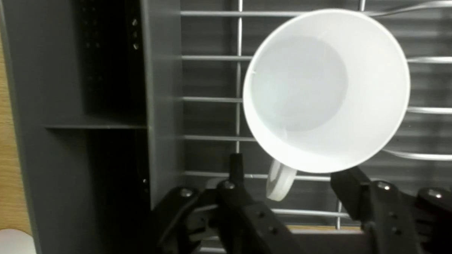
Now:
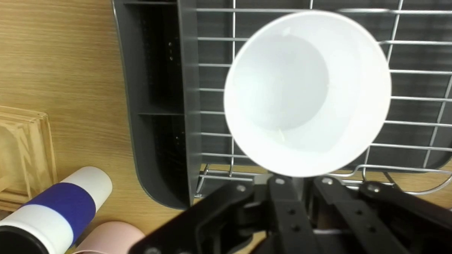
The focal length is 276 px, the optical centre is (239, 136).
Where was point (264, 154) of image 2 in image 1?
moved
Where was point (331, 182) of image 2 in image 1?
on the gripper
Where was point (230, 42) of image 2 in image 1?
[234, 21]
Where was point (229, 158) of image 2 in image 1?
hidden
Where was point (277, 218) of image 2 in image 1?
on the gripper
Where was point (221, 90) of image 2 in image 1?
[219, 100]
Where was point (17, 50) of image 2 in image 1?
out of view
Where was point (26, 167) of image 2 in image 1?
out of view
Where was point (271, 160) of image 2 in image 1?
moved
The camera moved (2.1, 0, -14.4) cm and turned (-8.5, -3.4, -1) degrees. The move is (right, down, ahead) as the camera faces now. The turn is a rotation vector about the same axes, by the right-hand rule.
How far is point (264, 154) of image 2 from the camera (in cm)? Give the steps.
In image 1: it moved, so can't triangulate
Estimated depth ≈ 15.2 cm
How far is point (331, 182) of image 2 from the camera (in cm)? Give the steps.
In image 1: it moves with the camera, so can't triangulate
Estimated depth ≈ 13.0 cm
